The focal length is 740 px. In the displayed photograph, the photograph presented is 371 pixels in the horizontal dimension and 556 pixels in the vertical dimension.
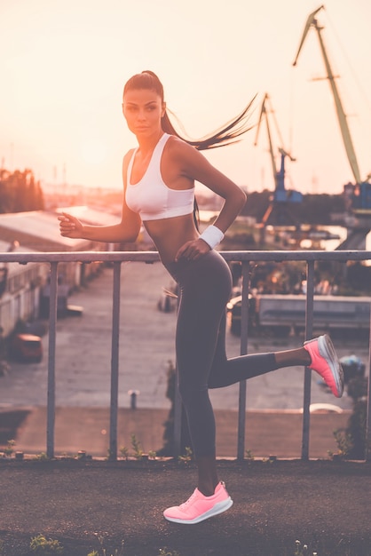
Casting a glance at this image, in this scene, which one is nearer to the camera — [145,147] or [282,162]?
[145,147]

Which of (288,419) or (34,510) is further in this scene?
(288,419)

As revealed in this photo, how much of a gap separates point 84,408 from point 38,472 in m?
20.8

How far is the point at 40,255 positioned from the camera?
165 inches

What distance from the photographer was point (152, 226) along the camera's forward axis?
332 cm

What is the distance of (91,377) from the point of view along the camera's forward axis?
29.2 metres

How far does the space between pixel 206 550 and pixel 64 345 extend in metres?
32.8

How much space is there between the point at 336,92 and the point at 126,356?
37.5m

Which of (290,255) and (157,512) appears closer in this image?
(157,512)

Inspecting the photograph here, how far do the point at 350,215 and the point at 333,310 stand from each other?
31.5 meters

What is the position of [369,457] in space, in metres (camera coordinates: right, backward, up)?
(1.06, -4.26, -1.03)

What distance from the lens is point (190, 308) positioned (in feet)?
10.8

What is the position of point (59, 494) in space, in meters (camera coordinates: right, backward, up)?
(-0.63, -3.72, -1.09)

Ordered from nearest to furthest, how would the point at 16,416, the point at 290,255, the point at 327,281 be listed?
the point at 290,255, the point at 16,416, the point at 327,281

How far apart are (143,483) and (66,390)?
933 inches

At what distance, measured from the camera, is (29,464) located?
416 cm

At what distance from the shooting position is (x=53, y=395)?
170 inches

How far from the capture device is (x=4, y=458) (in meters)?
4.24

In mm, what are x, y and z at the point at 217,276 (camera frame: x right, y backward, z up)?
(139, -3262, 6)

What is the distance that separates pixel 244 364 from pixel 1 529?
1.33m

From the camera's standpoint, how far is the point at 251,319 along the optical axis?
14.8 ft

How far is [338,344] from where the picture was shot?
127 feet

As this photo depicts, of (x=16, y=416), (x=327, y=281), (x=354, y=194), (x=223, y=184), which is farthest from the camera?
(x=354, y=194)
